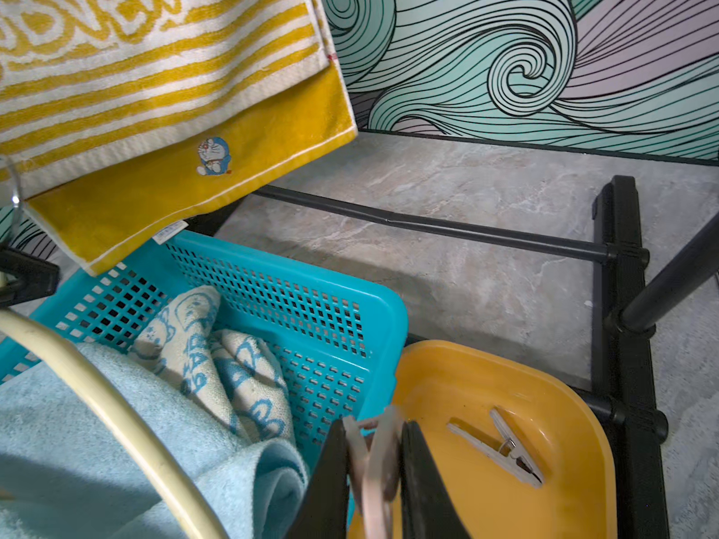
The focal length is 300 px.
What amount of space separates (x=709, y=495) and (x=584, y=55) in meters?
0.465

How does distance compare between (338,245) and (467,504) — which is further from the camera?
(338,245)

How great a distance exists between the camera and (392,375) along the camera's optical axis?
8.29 inches

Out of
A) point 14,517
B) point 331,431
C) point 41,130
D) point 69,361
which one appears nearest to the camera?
point 331,431

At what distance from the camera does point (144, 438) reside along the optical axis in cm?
12.9

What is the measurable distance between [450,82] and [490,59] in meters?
0.067

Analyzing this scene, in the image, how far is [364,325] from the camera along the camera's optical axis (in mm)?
278

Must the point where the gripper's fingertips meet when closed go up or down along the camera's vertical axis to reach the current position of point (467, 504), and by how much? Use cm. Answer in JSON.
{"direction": "down", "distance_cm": 12.8}

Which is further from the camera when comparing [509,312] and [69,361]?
[509,312]

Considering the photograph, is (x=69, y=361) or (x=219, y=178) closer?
(x=69, y=361)

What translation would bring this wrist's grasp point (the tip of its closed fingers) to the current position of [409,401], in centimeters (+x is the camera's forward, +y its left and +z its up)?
(19.0, -4.4, -6.6)

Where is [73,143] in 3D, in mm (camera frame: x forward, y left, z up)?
(278, 253, 105)

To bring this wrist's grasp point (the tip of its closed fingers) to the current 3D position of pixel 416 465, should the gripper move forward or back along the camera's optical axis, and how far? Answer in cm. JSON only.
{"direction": "back", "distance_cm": 2.7}

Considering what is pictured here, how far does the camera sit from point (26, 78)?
247 millimetres

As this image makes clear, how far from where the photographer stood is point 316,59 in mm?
312

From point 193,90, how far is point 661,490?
1.552ft

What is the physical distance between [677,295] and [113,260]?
499 mm

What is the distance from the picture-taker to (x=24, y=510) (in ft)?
0.694

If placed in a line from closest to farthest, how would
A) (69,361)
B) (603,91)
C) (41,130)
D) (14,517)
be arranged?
1. (69,361)
2. (14,517)
3. (41,130)
4. (603,91)

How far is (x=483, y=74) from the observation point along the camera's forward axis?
46.4 centimetres

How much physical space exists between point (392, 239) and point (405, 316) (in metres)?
0.197

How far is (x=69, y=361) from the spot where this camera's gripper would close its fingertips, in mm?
138

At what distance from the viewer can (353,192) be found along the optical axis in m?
0.485

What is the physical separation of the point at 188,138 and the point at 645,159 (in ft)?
2.052

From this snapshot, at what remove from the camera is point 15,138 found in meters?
0.257

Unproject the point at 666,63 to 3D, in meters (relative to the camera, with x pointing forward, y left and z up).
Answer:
(0.360, -0.386, 0.242)

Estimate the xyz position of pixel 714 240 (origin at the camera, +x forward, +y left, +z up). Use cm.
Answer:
(17.7, -22.0, 1.7)
